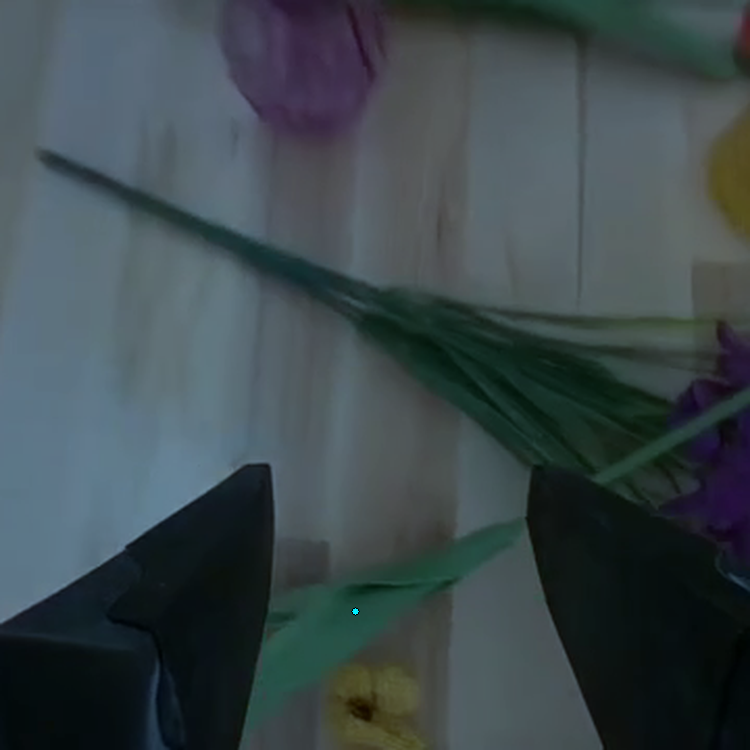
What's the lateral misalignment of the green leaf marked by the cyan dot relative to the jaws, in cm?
left 0.5 cm
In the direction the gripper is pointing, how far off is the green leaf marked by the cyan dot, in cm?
8.6 cm
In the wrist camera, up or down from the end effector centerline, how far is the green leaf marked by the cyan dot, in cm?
down 9.2 cm
